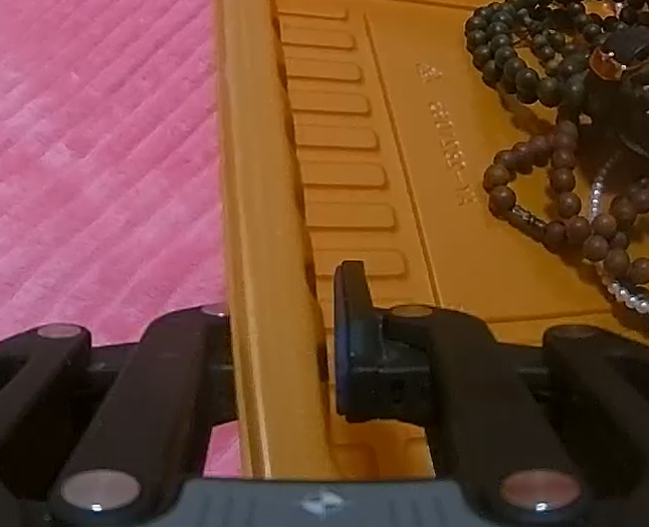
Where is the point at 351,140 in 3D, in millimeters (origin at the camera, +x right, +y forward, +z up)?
(8, 213, 36)

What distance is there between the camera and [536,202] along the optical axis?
0.217m

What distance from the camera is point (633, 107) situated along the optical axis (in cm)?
21.0

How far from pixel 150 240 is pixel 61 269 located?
37 millimetres

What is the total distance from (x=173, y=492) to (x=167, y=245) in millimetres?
213

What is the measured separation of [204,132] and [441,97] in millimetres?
111

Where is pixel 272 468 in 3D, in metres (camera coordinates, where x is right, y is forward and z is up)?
(-0.007, 0.103, -0.029)

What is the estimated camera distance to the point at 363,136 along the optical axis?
0.706 ft

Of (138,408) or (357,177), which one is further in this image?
(357,177)

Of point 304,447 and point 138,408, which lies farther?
point 304,447

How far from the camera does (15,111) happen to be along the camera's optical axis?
0.328m

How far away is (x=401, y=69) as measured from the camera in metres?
0.235

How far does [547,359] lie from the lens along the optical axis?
9.5 centimetres

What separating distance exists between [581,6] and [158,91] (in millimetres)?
183

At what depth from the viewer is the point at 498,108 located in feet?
0.772

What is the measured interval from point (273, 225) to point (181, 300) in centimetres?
14.4

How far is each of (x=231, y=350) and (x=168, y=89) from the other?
0.232 metres

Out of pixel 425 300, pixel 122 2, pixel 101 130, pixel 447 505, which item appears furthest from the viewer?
pixel 122 2

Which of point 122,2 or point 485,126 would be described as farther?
point 122,2

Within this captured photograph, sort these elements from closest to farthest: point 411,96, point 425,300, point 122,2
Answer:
point 425,300, point 411,96, point 122,2

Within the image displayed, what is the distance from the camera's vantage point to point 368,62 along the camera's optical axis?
0.764ft

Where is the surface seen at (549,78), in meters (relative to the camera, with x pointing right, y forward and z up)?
(0.071, 0.224, 0.057)

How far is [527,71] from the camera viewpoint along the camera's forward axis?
22.5 cm
